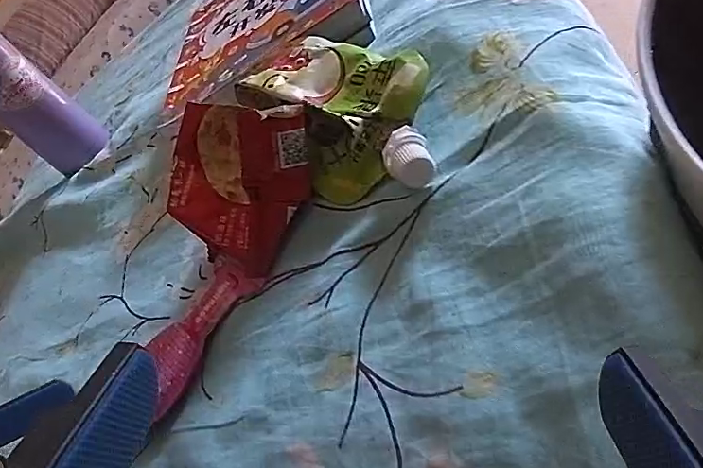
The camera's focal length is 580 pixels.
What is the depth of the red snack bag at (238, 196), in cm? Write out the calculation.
Physical size ~ 7.1 cm
Opposite edges: (237, 265), (241, 107)
Size in the image = sqrt((241 - 237)**2 + (265 - 107)**2) = 158 px
Depth = focal length * physical size / size in the image = 580 * 7.1 / 158 = 26.1 cm
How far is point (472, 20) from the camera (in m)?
0.28
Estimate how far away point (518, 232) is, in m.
0.18
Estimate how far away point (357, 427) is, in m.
0.18
